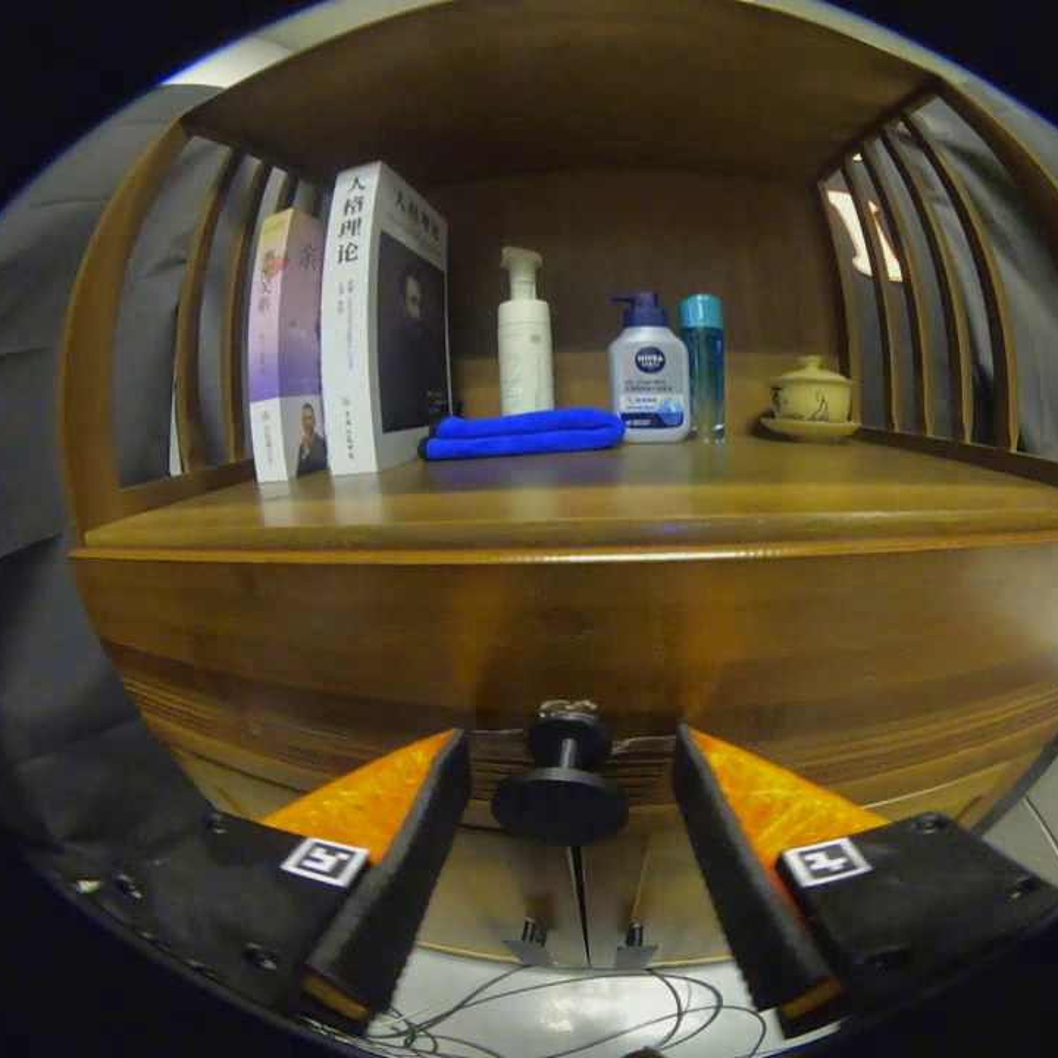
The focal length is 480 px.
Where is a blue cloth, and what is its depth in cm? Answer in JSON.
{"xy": [525, 441], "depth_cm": 30.4}
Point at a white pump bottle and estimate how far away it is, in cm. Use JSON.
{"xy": [525, 335], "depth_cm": 33.8}
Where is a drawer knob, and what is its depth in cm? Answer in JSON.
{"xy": [560, 794], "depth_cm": 11.3}
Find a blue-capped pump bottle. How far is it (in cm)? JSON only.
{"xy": [648, 368], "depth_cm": 32.9}
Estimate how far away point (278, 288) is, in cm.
22.9
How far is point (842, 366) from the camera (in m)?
0.409
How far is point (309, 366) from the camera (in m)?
0.281
